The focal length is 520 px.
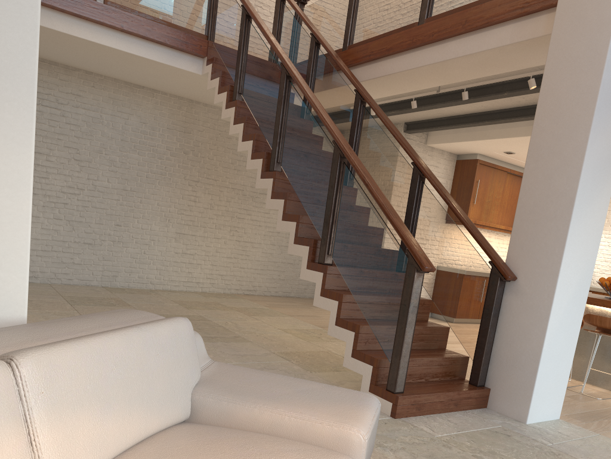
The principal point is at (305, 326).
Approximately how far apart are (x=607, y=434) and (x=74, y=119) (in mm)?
7085

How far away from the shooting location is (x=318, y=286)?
427 cm

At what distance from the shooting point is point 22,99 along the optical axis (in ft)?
5.52

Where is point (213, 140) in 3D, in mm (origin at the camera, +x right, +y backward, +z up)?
(-1415, -8035, 2867)

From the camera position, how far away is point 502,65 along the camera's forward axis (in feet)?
15.4

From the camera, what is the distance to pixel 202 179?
807 centimetres

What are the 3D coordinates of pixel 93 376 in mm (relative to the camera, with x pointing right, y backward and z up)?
(-612, -1505, -145)

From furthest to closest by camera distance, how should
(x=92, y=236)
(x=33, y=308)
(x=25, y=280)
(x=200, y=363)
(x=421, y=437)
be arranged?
(x=92, y=236) > (x=33, y=308) > (x=421, y=437) > (x=200, y=363) > (x=25, y=280)

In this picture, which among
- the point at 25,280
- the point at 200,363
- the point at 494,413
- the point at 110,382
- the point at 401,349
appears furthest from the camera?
the point at 494,413

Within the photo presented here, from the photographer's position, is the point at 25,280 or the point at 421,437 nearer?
the point at 25,280

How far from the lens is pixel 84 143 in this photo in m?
7.05

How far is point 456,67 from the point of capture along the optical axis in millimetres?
4900

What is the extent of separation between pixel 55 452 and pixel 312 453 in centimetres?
79

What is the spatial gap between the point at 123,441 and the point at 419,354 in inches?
113

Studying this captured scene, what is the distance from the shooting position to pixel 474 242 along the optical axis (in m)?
9.56

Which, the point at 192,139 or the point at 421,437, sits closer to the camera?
the point at 421,437

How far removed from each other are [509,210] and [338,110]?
196 inches

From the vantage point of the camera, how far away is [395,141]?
8188 millimetres

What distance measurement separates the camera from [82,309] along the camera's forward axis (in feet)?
18.8

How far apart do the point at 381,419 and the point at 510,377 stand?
115 cm

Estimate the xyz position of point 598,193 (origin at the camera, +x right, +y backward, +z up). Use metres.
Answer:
(2.07, -3.68, 0.94)

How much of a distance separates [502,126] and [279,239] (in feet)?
12.8

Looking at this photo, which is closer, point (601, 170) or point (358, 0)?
point (601, 170)
